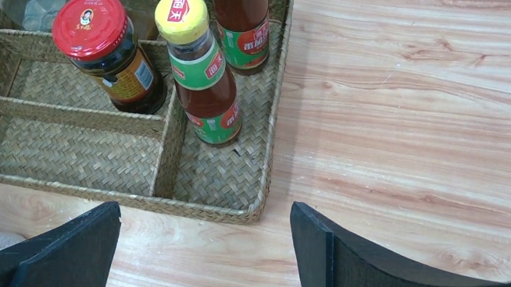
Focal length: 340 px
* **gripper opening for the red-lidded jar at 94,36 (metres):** 0.06
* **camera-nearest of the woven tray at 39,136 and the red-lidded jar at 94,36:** red-lidded jar
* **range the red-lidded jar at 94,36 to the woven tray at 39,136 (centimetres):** 20
